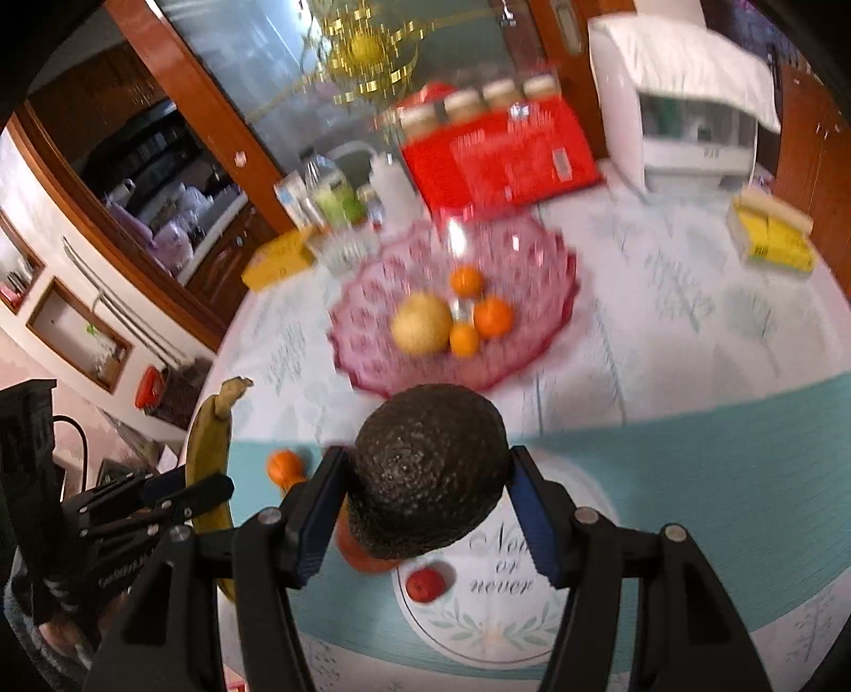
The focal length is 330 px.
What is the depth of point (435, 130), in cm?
37.0
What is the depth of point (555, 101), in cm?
33.1
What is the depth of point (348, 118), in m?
0.501
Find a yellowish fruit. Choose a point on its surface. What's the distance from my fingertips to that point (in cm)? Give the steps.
Where the fingertips would meet: pixel (429, 455), depth ≈ 12.9 cm
Yellowish fruit: pixel (420, 328), depth ≈ 32.3 cm
Ahead = object depth − fingertip depth = 32.3 − 12.9 = 19.4 cm
Right of the fingertips ≈ -0.7 cm
Down from the fingertips ≈ -7.4 cm
Total distance = √(ahead² + right² + down²) = √(19.4² + (-0.7)² + (-7.4)²) = 20.8 cm
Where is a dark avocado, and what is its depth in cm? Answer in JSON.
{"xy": [430, 460], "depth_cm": 9.6}
